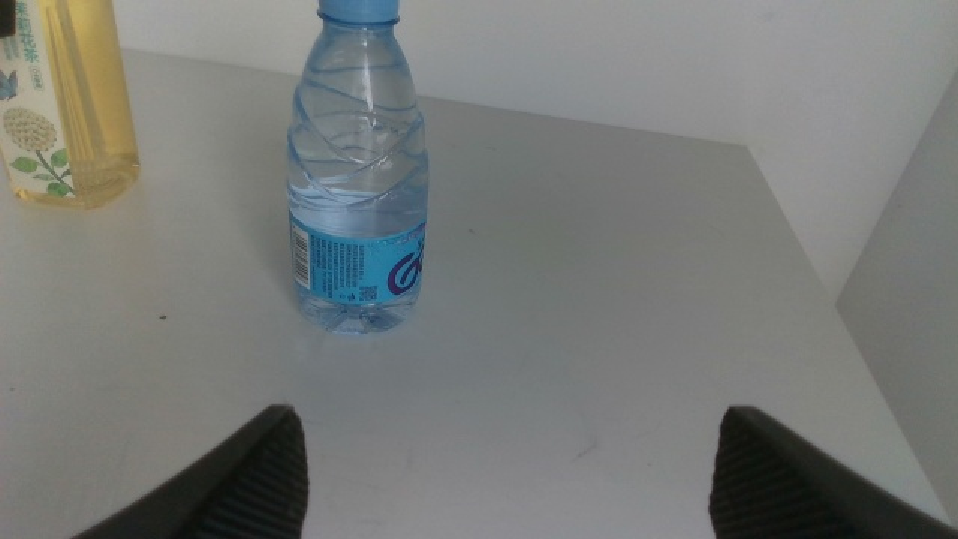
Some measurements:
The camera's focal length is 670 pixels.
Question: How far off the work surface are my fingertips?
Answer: To bring its tips level with the work surface, the hand must descend 0.134 meters.

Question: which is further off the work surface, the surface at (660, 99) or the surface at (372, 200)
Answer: The one that's higher is the surface at (372, 200).

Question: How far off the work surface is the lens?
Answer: The lens's height over the work surface is 0.224 meters.

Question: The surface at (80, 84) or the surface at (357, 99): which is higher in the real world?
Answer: Of the surface at (80, 84) and the surface at (357, 99), the surface at (357, 99) is higher.

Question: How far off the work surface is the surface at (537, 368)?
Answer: Relative to the work surface, the height of the surface at (537, 368) is 0.000 meters.

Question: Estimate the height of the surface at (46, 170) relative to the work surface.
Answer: The surface at (46, 170) is 0.029 meters above the work surface.

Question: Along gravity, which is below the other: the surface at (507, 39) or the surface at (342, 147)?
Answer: Of the surface at (507, 39) and the surface at (342, 147), the surface at (507, 39) is lower.

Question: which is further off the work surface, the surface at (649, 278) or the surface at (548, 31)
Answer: The one that's higher is the surface at (548, 31).

